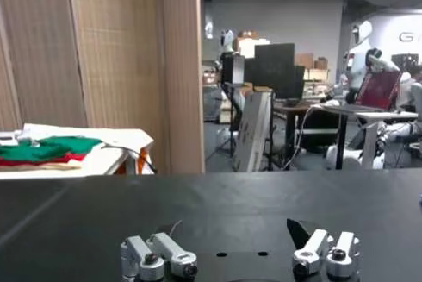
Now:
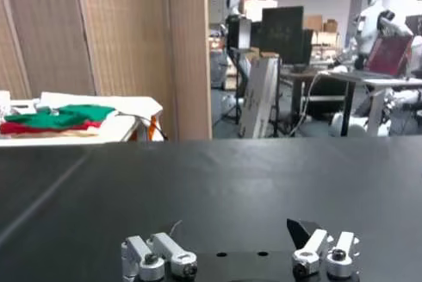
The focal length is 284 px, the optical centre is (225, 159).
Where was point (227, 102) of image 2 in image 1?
[222, 135]
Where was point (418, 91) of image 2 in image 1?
[409, 124]
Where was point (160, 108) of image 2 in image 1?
[151, 140]
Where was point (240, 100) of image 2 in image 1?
[235, 133]
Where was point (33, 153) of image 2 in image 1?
[5, 187]
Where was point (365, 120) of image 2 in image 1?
[359, 152]
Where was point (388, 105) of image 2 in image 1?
[382, 138]
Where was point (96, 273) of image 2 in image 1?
out of view
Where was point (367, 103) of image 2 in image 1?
[360, 136]
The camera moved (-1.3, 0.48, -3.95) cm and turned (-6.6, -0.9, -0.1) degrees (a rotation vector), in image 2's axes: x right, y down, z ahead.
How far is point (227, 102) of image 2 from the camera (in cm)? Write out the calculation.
Match in image 1: (222, 135)
Lens distortion: small
Corrected for the turn = (222, 135) rotated by (6.6, 0.9, 0.1) degrees = (227, 102)
Shift in x = 227 - 227 = 0 px, too small to triangulate
Estimated depth ≈ 424.6 cm
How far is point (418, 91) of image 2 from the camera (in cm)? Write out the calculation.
Match in image 1: (409, 124)
Lens distortion: small
Corrected for the turn = (409, 124) rotated by (6.6, 0.9, 0.1) degrees = (420, 90)
Shift in x = 420 - 418 = 2 px, too small to triangulate
Estimated depth ≈ 203.5 cm
